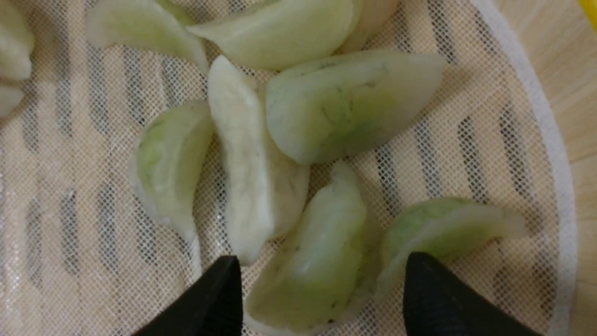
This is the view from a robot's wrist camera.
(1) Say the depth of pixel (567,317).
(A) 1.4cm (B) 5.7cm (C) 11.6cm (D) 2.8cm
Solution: C
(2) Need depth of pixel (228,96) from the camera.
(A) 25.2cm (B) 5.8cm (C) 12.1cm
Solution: C
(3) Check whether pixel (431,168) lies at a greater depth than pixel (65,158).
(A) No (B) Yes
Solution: A
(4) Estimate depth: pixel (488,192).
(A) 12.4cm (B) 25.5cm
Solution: A
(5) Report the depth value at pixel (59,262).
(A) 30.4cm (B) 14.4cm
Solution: B
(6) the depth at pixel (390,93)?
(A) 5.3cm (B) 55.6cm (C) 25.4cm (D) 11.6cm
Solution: D
